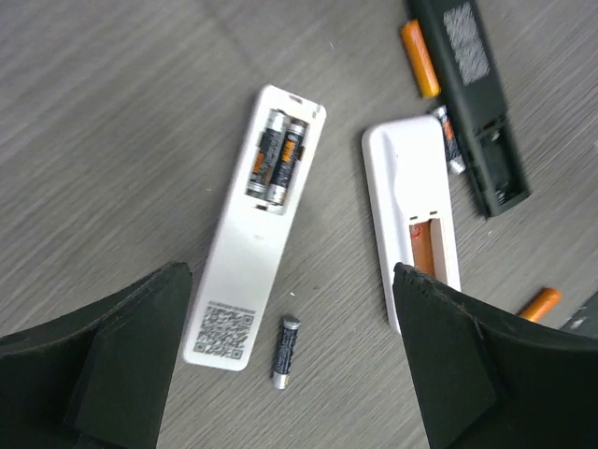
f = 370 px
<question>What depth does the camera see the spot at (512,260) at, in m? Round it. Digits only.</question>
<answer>0.26</answer>
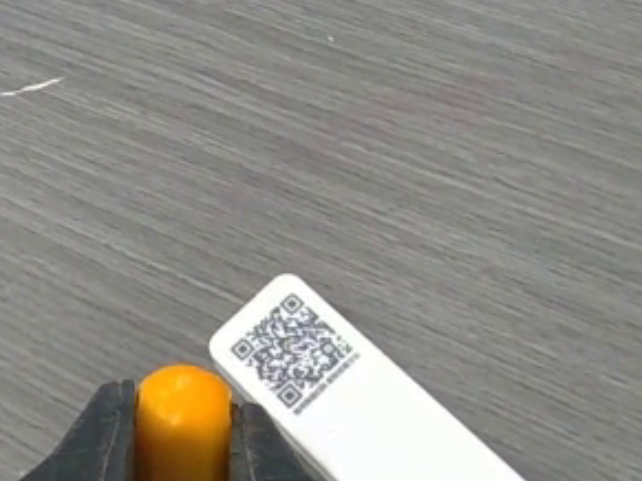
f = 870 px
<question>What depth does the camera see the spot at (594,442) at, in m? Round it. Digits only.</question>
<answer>0.25</answer>
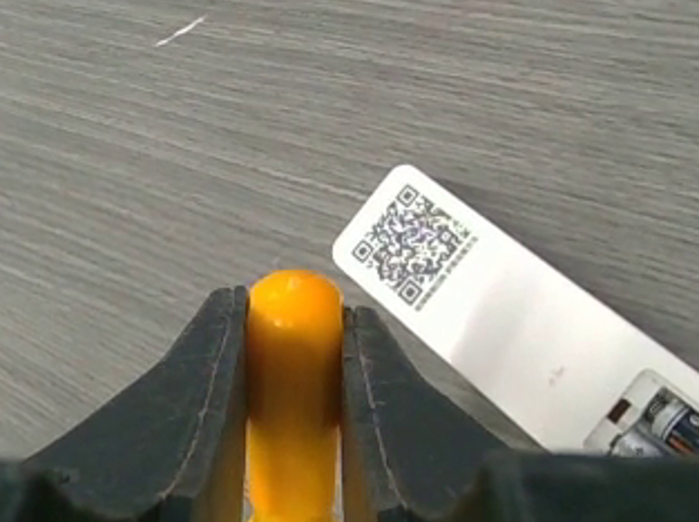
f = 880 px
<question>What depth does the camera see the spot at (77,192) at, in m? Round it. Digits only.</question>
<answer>0.33</answer>
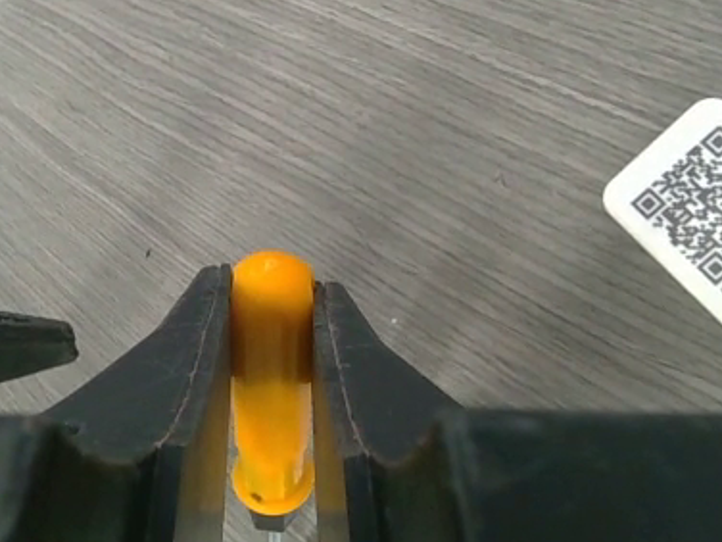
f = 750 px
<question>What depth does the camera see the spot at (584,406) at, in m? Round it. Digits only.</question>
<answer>0.20</answer>
